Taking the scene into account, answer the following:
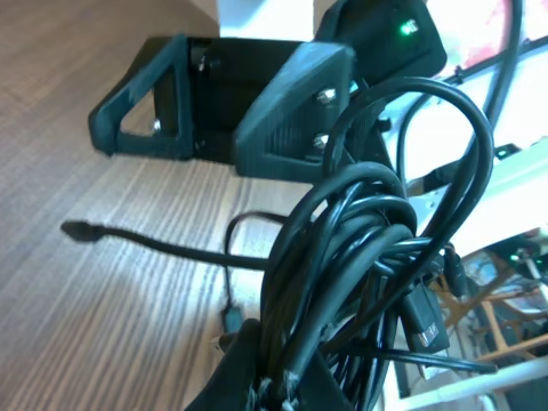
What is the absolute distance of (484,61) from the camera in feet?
0.77

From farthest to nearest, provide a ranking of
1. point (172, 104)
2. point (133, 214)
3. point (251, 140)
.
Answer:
point (133, 214) > point (172, 104) > point (251, 140)

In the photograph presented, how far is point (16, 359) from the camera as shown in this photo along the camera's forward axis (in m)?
0.25

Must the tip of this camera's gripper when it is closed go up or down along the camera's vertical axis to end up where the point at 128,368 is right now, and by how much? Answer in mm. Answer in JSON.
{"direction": "down", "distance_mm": 96}

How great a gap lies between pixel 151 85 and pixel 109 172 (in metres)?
0.26

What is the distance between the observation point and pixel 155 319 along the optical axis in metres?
0.33

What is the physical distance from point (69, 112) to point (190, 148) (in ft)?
0.89

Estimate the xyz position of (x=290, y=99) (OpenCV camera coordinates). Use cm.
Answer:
(0.6, -3.9, 13.5)

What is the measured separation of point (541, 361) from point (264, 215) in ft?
4.45

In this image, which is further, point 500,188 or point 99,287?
point 99,287

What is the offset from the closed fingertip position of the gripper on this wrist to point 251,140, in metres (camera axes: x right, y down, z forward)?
(-0.007, -0.055, 0.028)

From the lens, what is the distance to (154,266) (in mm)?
360

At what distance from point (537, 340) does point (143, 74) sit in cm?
235.4

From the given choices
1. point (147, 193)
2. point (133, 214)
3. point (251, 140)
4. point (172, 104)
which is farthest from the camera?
point (147, 193)

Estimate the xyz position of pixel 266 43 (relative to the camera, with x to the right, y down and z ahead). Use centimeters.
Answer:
(-0.4, -7.8, 17.8)

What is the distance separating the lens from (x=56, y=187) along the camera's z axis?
34.0cm

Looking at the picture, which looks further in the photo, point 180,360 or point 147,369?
point 180,360

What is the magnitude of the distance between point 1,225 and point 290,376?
1.040 ft

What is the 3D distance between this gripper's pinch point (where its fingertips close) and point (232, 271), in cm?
33.2

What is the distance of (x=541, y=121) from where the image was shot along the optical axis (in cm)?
24.5

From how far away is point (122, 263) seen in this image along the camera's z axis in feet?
1.12

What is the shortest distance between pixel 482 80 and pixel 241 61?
0.16m

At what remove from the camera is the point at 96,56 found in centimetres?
47.1

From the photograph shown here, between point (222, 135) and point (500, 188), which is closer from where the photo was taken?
point (222, 135)

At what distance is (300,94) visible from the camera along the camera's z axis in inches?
5.46

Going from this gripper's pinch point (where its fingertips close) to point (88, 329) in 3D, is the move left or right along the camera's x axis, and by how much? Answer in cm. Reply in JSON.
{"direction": "left", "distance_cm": 14.7}

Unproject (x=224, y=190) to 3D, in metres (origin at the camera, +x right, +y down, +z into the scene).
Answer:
(-0.065, -0.020, 0.488)
